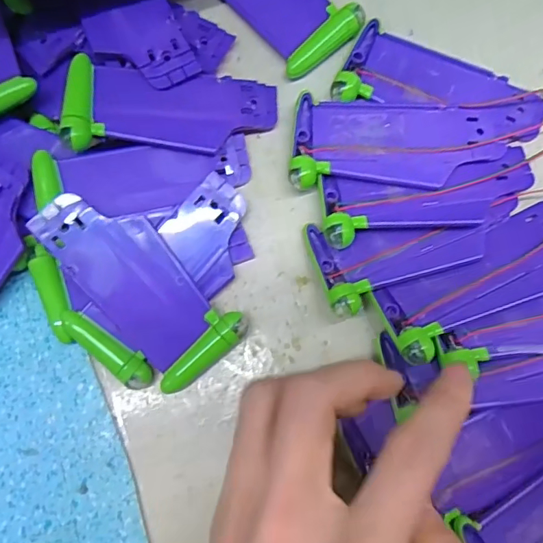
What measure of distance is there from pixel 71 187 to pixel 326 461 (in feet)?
0.484

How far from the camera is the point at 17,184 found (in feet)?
0.680

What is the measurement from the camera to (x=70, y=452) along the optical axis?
20.5 centimetres

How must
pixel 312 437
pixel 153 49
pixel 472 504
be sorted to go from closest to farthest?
pixel 312 437, pixel 472 504, pixel 153 49

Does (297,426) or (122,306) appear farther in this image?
(122,306)

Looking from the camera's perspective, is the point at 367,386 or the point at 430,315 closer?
the point at 367,386

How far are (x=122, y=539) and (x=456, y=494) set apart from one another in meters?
0.133

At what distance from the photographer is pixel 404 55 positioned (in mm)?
224

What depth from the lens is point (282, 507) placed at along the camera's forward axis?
142 mm

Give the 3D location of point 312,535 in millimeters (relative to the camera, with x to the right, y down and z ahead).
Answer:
(12, 75, 139)

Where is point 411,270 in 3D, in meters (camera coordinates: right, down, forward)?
(0.058, 0.000, 0.204)

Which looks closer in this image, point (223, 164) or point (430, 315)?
point (430, 315)

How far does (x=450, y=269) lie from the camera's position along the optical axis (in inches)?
7.92

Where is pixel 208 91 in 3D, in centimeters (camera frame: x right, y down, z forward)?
(-2.8, -8.0, 21.8)

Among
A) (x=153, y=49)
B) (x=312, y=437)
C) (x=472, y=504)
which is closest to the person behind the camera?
(x=312, y=437)

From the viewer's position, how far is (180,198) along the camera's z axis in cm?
21.0

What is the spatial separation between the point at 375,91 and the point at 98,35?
124mm

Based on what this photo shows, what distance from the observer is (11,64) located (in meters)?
0.211

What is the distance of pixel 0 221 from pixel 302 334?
136 millimetres

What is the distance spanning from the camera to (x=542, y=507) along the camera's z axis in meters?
0.191

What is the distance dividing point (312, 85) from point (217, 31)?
2.01 inches

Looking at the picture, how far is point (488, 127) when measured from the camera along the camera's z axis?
211 millimetres

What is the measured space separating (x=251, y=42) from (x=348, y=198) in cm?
9.1
